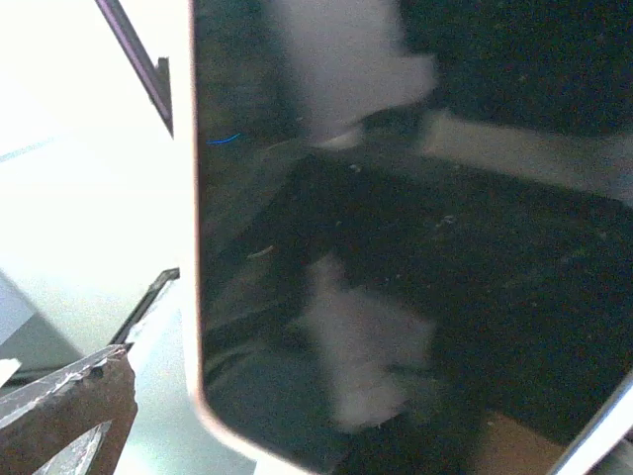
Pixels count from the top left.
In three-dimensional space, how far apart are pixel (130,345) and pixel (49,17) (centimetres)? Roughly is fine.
68 centimetres

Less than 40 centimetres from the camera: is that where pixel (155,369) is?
No

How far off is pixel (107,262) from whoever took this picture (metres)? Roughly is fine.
1.14 metres

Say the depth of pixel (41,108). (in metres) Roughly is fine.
0.90 metres

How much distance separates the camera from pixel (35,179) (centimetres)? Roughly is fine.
102 centimetres

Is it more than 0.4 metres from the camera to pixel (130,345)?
Yes

